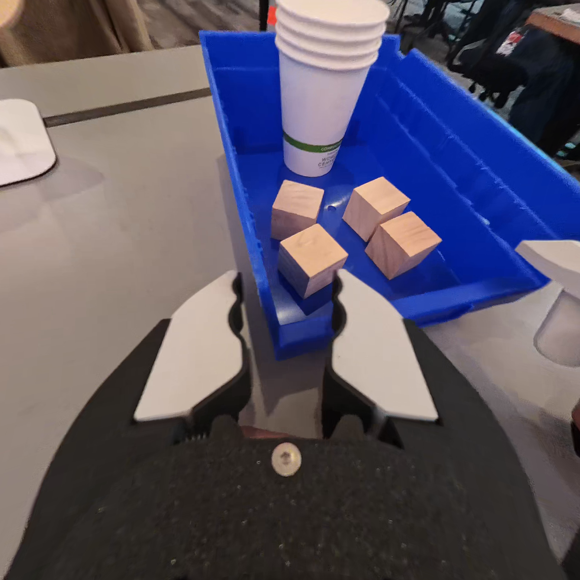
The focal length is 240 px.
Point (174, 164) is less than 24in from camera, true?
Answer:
Yes
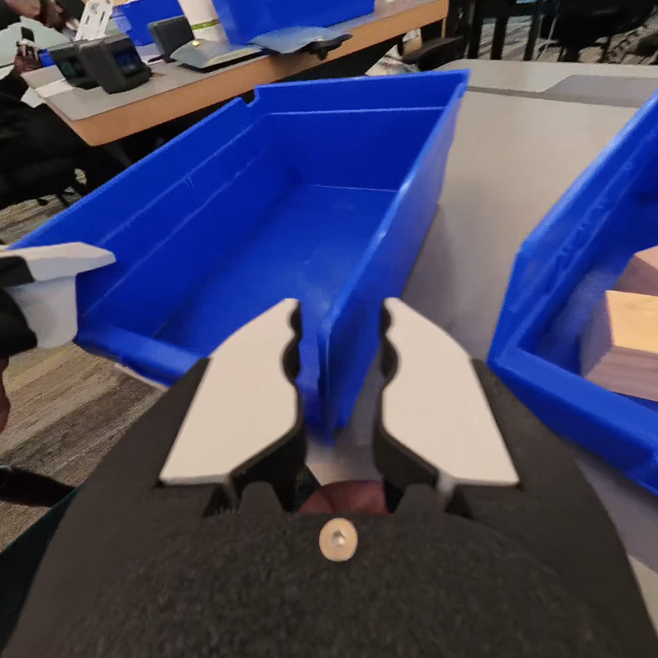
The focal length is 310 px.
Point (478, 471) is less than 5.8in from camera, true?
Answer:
Yes
